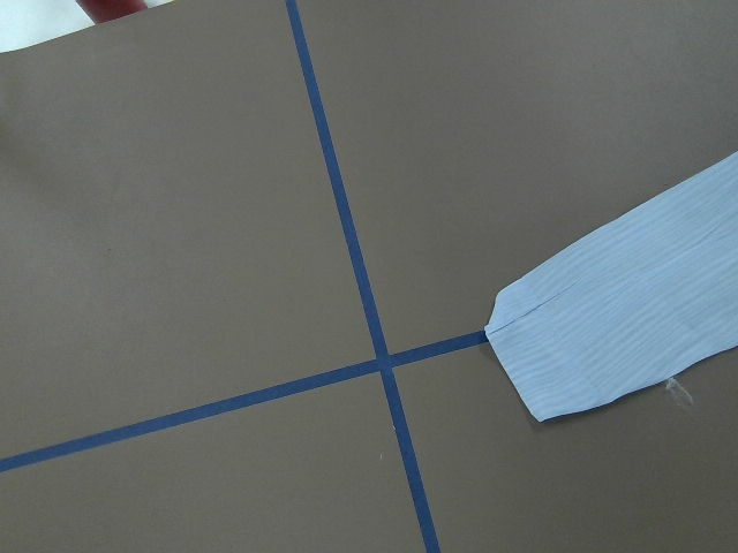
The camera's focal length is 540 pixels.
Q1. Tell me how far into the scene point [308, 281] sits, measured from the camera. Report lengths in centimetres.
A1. 44.7 centimetres

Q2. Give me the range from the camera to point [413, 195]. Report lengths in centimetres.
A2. 45.6 centimetres

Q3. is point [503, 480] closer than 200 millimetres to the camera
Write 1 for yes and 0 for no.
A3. 0

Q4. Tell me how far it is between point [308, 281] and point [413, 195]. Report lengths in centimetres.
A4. 11.5 centimetres

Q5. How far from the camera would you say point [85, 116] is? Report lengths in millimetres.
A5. 511 millimetres

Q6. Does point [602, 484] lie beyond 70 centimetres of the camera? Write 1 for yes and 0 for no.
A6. 0

